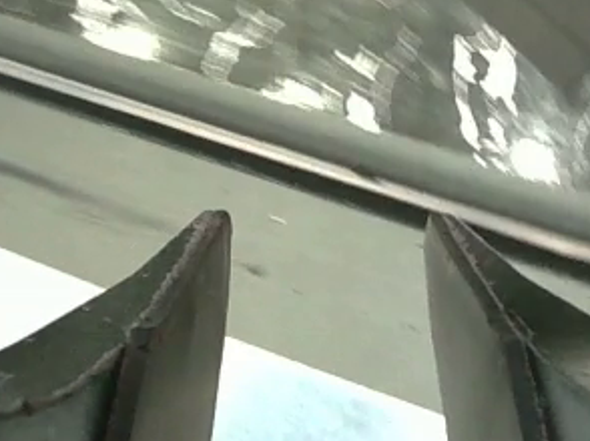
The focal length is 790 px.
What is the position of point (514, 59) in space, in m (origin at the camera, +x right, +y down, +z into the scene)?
(0.073, -0.054, 0.254)

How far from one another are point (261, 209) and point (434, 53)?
0.392 ft

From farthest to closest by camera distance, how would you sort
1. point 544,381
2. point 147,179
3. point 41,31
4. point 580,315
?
point 147,179 → point 41,31 → point 580,315 → point 544,381

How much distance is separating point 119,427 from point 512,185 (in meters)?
0.238

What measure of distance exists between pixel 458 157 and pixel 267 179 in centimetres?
8.7

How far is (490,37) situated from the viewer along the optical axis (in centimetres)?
25.1

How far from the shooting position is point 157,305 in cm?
10.2

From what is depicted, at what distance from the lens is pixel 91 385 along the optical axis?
75mm

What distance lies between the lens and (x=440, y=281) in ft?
0.449

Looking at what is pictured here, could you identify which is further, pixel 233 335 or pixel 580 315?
pixel 233 335

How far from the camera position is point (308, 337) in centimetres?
39.9

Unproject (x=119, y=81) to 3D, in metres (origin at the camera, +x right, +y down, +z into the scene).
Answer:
(-0.075, -0.060, 0.335)

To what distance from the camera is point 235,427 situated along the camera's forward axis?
1.609 ft

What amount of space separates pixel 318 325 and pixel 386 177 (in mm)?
103

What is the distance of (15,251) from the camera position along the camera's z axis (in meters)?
0.452

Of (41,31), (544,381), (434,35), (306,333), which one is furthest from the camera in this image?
(306,333)

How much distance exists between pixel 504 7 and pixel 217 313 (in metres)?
0.156

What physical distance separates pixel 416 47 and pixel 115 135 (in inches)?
6.07

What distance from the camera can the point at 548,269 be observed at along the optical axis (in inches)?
12.31

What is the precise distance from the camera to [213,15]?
290mm

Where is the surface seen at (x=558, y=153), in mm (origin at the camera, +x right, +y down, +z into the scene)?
(93, -24, 272)

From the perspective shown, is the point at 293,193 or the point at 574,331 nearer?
the point at 574,331
